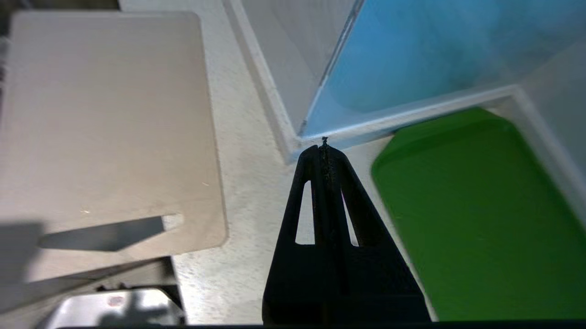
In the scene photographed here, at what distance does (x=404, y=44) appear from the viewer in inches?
10.73

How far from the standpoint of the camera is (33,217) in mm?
335

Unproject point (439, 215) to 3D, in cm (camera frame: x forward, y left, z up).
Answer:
(42.9, -21.4, -7.2)

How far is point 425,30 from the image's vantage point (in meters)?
0.27

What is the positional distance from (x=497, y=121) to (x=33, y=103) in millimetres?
704

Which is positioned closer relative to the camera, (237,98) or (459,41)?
(459,41)

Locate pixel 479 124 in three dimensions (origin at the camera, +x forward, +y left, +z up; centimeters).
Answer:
(49.0, -31.2, 7.0)

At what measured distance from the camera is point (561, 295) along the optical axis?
0.40 m

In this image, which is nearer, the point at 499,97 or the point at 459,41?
the point at 459,41

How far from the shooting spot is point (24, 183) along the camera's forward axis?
0.35m

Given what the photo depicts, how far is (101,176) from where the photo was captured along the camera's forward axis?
364 millimetres

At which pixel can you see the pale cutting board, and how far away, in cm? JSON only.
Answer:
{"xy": [105, 123], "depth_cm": 39.1}

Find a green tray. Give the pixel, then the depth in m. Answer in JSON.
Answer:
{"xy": [476, 214], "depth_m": 0.437}

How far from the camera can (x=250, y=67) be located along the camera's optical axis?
449 millimetres

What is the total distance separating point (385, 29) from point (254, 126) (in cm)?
23.8

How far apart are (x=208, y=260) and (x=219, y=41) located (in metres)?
0.34

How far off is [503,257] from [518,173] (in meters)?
0.15

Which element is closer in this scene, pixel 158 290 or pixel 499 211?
pixel 499 211

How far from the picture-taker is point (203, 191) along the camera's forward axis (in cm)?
37.9
